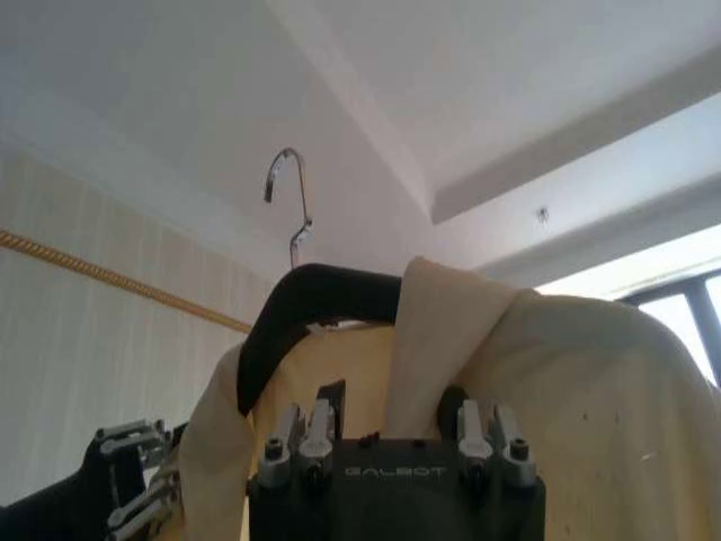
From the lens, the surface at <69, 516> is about 0.281 meters away.
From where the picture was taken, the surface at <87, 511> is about 0.286 meters away.
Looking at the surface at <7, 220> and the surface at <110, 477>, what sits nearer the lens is the surface at <110, 477>.
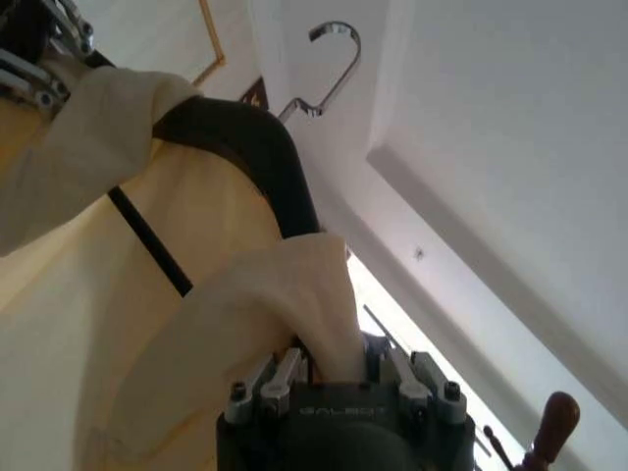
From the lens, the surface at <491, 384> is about 3.119 meters away.
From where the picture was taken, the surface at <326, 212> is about 3.540 meters away.
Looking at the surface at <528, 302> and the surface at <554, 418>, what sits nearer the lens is the surface at <554, 418>.
